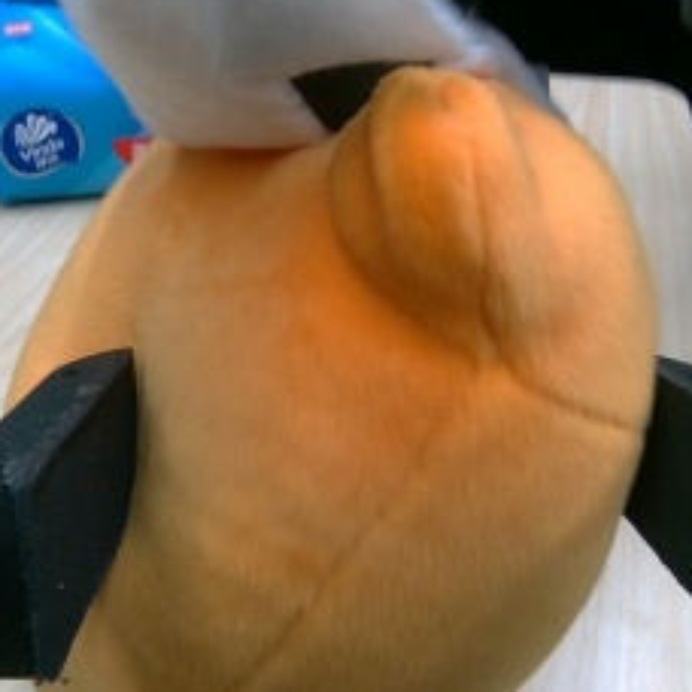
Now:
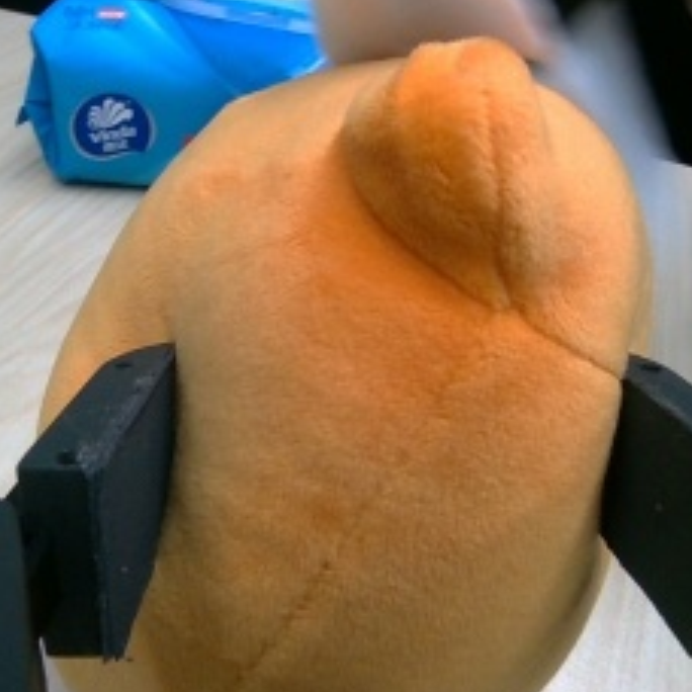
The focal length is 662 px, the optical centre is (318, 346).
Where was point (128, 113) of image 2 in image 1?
[53, 126]
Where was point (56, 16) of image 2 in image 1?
out of view
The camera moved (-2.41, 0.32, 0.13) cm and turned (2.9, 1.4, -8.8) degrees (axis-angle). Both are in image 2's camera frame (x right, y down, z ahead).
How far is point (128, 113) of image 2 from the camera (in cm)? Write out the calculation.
Same point in image 1: (53, 126)
Lens distortion: small
With the camera's turn undone = (53, 126) rotated by (-2.9, -1.4, 8.8) degrees = (73, 122)
Shift in x = 73 − 128 = -55 px
Pixels from centre = 73 − 318 = -245 px
Depth = (focal length × move right − pixels from centre × move ahead) / shift = (662 × (-2.41) − (-245) × 0.13) / (-55) = (-1595.42 − (-31.85)) / (-55) = -1563.57 / (-55) = 28.4 cm
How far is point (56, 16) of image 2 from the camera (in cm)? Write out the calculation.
Same point in image 1: out of view, so can't triangulate
Estimated depth ≈ 27.4 cm
